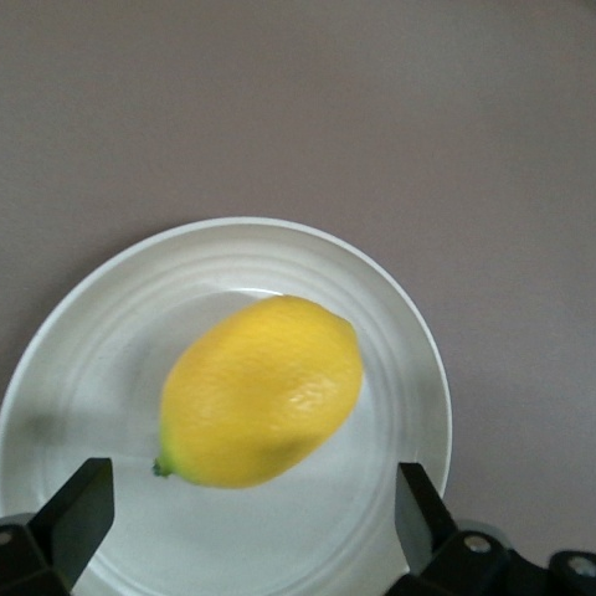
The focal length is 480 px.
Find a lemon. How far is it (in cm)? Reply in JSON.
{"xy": [261, 391], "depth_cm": 15.7}
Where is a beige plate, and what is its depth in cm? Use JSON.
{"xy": [108, 335], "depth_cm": 18.9}
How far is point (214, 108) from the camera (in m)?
0.218
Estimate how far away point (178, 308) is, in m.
0.201
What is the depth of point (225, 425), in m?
0.155
